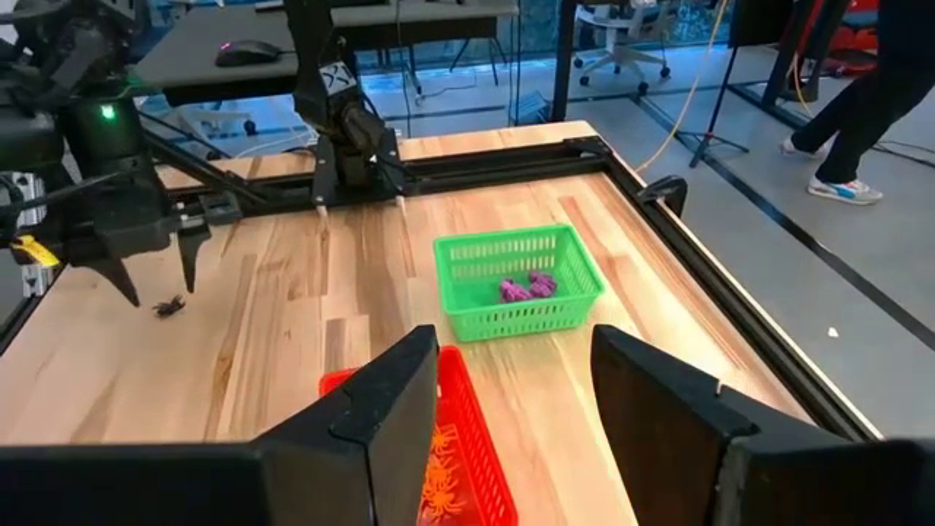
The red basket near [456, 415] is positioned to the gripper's left.
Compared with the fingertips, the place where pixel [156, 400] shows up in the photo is lower.
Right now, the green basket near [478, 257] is 41 cm from the gripper tips.
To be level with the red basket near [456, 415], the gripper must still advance 23 cm.
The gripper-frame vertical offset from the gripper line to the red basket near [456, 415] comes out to 20 cm down.
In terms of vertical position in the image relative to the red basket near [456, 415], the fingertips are further up.
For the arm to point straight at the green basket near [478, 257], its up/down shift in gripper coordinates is 12 cm down.
